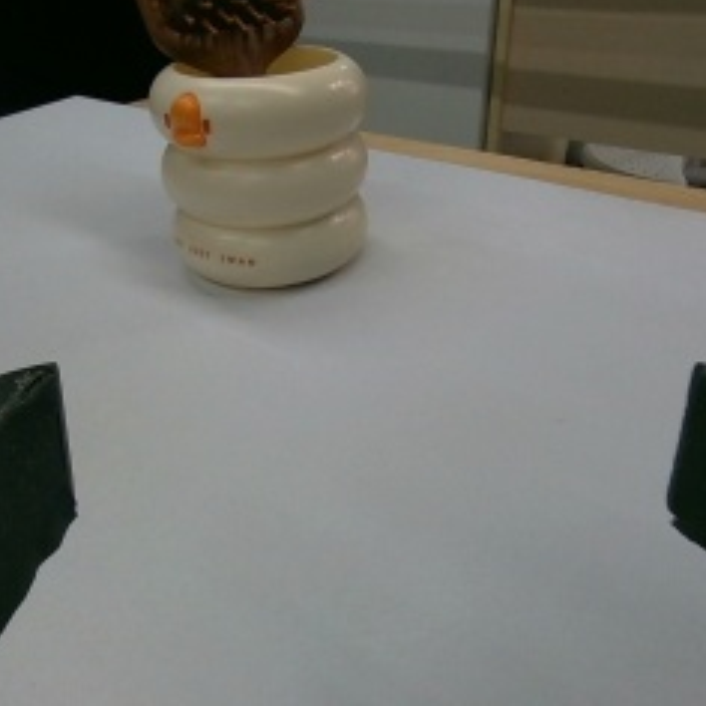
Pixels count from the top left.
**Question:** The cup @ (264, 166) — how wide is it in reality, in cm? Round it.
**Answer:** 10 cm

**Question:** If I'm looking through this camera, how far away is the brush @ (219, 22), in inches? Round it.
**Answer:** 12 in

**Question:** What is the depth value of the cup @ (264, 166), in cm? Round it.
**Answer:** 29 cm

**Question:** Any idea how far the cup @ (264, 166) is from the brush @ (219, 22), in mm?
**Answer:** 71 mm

